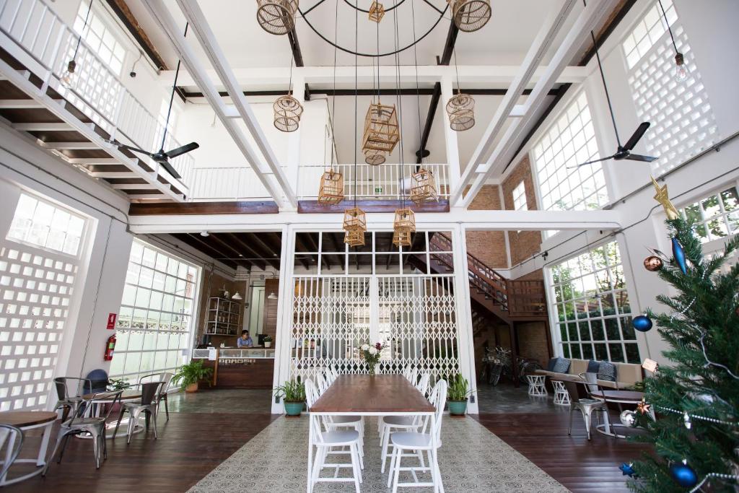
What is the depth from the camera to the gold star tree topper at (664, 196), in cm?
180.1
